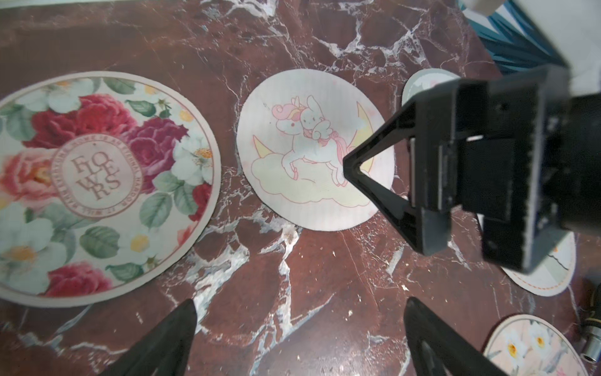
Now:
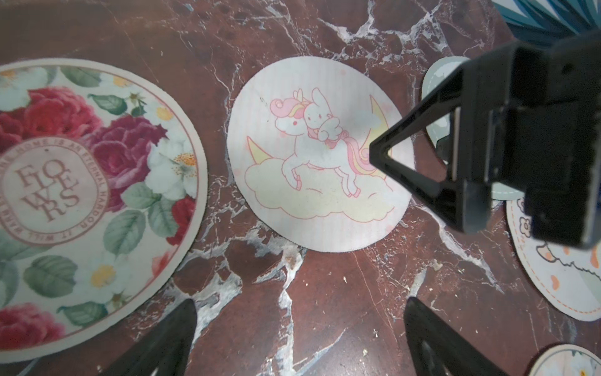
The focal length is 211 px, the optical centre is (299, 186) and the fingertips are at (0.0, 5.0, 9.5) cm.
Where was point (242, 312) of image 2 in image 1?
[249, 276]
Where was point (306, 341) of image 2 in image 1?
[302, 301]
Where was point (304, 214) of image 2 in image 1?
[300, 199]
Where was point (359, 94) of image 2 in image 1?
[347, 101]
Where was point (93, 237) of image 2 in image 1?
[131, 213]
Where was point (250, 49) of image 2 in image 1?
[255, 63]
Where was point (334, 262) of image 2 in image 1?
[324, 239]
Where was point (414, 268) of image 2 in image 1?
[393, 246]
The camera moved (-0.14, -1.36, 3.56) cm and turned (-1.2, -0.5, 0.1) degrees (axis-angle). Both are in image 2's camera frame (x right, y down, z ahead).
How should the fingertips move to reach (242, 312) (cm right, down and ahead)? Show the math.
Same point in image 1: (249, 276)
Lens distortion: small
Corrected for the turn = (249, 276) rotated by (1.2, 0.5, -0.1) degrees = (252, 271)
Shift in y = 271 - 312 = -41 px
Pixels from centre = 271 - 186 = 85 px
Depth = (focal length * move down - pixels from centre * move ahead) / shift = (211 * (-1.36) - 85 * 3.56) / (-41) = (-286.96 - 302.6) / (-41) = -589.56 / (-41) = 14.4 cm
Right of the camera ≈ -3.9 cm
Down from the camera ≈ 8.0 cm
From the fingertips = (right, down, depth) - fingertips = (-3.9, 8.0, 14.4) - (0.0, 5.0, 9.5) = (-3.9, 3.0, 4.9) cm
Between the fingers? no
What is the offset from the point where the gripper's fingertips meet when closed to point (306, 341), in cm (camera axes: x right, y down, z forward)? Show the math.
Same point in image 1: (302, 301)
Lens distortion: small
Corrected for the turn = (302, 301) rotated by (1.2, 0.5, -0.1) degrees = (304, 295)
Shift in y = 295 - 341 = -46 px
Pixels from centre = 295 - 186 = 109 px
Depth = (focal length * move down - pixels from centre * move ahead) / shift = (211 * (-1.36) - 109 * 3.56) / (-46) = (-286.96 - 388.04) / (-46) = -675 / (-46) = 14.7 cm
Right of the camera ≈ 0.5 cm
Down from the camera ≈ 10.1 cm
From the fingertips = (right, down, depth) - fingertips = (0.5, 10.1, 14.7) - (0.0, 5.0, 9.5) = (0.5, 5.1, 5.2) cm
Between the fingers? no
